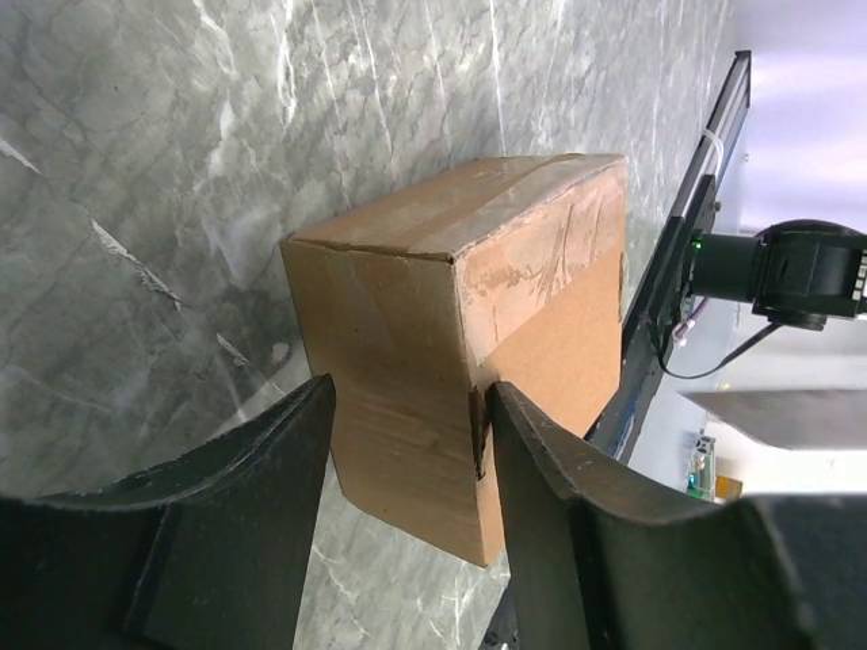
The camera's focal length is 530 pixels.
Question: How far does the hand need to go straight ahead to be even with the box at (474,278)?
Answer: 0.3 in

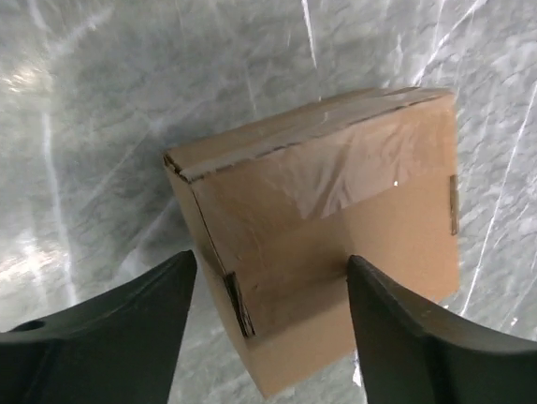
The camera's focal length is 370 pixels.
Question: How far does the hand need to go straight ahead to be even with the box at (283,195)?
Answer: 0.2 in

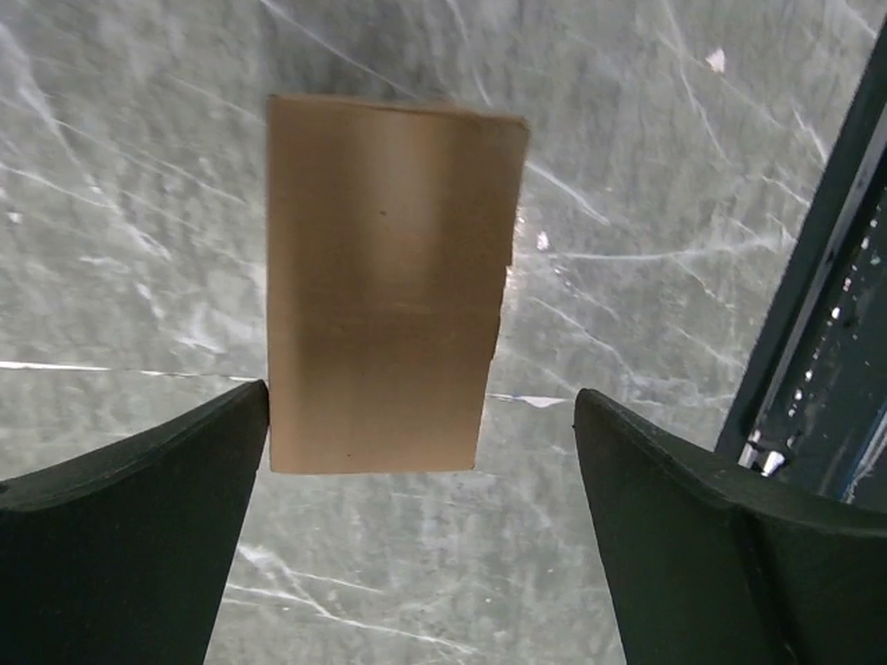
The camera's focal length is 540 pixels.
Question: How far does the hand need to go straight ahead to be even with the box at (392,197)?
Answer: 1.0 in

